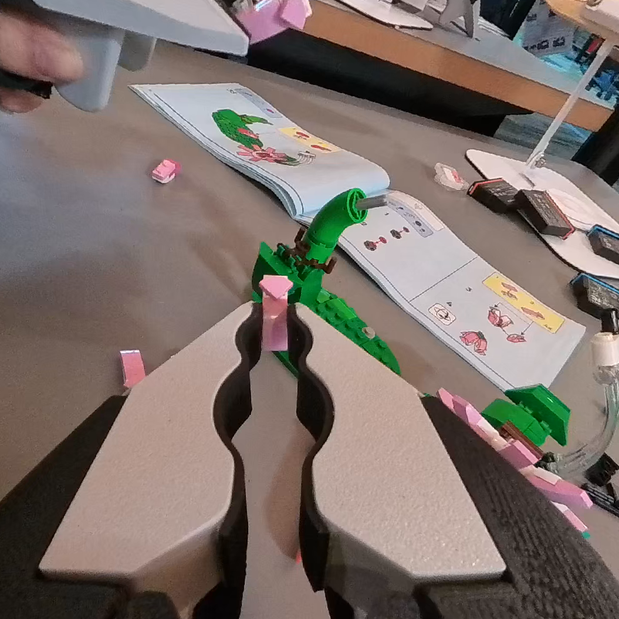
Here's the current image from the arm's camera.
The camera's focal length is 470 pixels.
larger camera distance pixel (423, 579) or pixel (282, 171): pixel (282, 171)
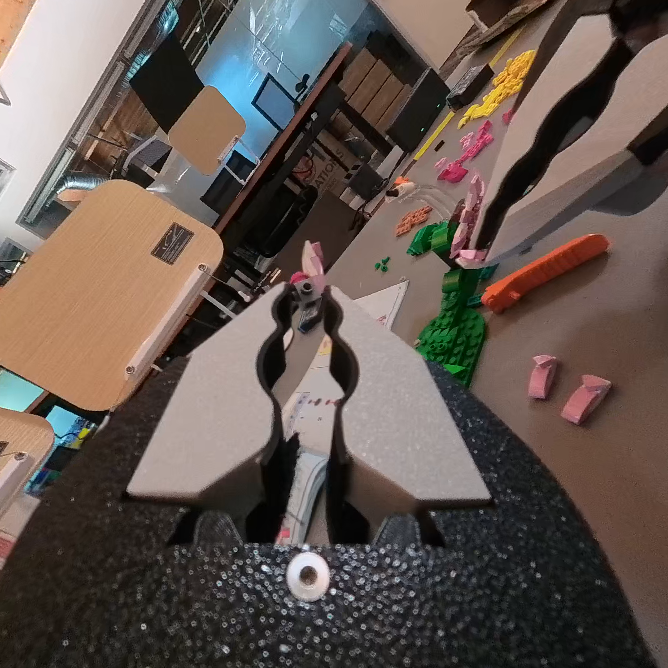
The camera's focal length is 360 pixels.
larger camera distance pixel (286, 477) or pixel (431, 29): pixel (431, 29)
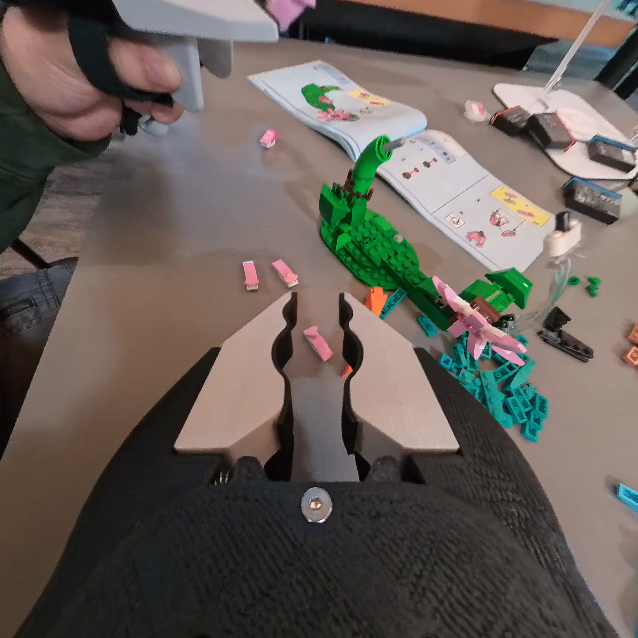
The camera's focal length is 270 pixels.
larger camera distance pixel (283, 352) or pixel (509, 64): pixel (509, 64)
